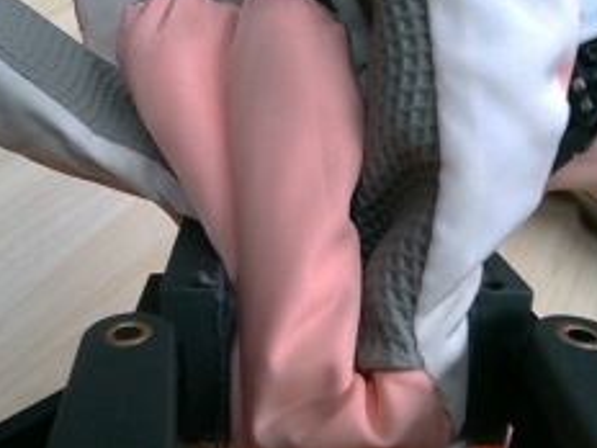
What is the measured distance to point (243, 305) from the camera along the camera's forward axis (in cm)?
7.6

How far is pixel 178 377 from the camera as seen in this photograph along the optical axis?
73 millimetres

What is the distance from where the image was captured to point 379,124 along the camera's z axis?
0.07 metres

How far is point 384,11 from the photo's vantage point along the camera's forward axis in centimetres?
6.6

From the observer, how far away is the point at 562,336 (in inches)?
2.85

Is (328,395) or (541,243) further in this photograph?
(541,243)

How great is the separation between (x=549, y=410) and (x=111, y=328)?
0.05m

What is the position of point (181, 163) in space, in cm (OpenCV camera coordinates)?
(-1.6, -0.8, 7.8)

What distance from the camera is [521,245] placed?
38.3cm

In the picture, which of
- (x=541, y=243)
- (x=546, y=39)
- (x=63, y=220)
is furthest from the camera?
(x=541, y=243)

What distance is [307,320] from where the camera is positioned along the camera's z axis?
0.235 ft

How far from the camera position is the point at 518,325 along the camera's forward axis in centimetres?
7.8

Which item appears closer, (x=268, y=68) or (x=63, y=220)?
(x=268, y=68)

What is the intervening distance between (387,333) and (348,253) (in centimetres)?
1.2

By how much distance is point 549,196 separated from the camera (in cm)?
42.1

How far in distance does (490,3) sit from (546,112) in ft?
0.05

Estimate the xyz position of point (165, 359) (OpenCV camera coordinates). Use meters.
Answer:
(-0.016, 0.016, 0.065)

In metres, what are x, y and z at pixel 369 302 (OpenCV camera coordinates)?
(0.009, 0.010, 0.075)

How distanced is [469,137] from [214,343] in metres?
0.04

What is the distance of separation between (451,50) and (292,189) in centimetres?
2.5

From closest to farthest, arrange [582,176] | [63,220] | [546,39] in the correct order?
[546,39] → [63,220] → [582,176]

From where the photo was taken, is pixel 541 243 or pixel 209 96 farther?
pixel 541 243

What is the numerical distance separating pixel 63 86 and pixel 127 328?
0.04m
